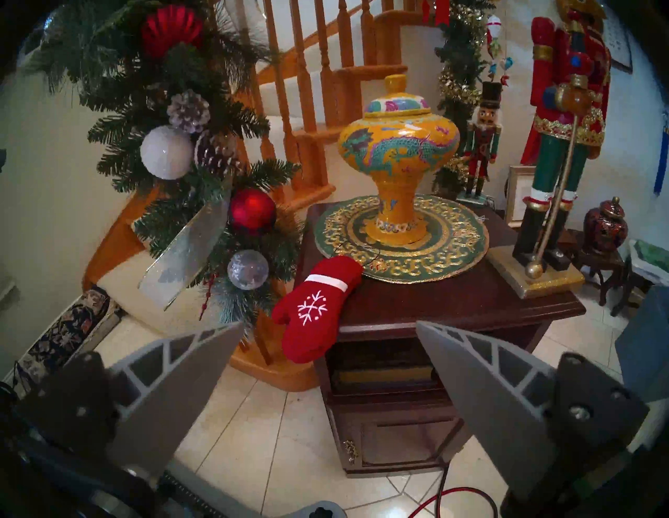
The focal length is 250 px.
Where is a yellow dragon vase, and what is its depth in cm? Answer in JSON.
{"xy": [400, 141], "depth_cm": 25.2}
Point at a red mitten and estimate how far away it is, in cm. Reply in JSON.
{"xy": [310, 310], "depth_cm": 24.5}
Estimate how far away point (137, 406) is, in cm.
5.0
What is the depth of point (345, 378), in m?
0.365
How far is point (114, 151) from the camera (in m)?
0.310
